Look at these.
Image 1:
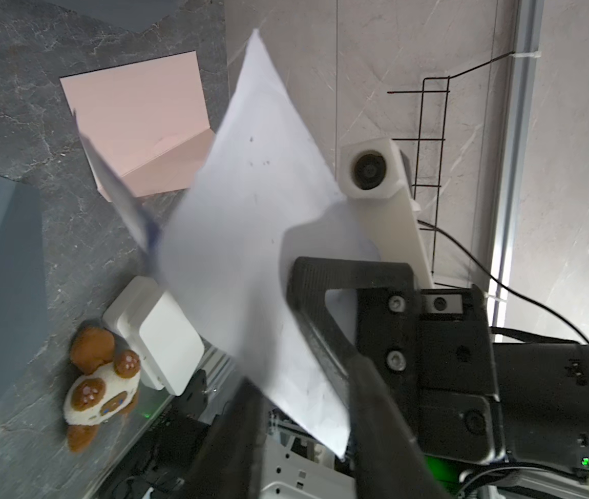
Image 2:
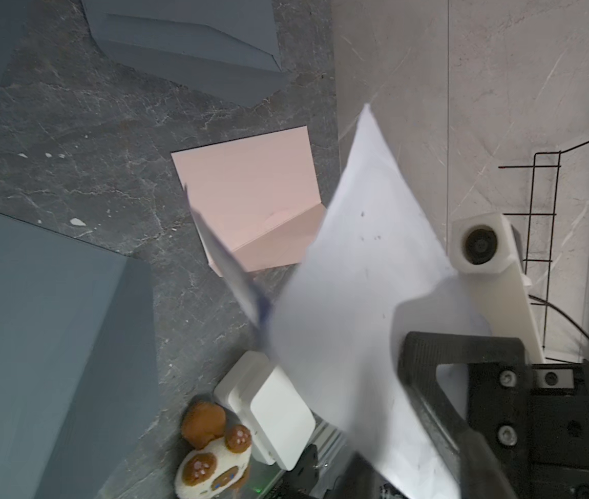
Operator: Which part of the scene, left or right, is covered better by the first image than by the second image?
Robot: right
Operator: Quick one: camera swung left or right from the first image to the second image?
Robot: left
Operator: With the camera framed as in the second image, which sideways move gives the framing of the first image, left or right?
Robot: right
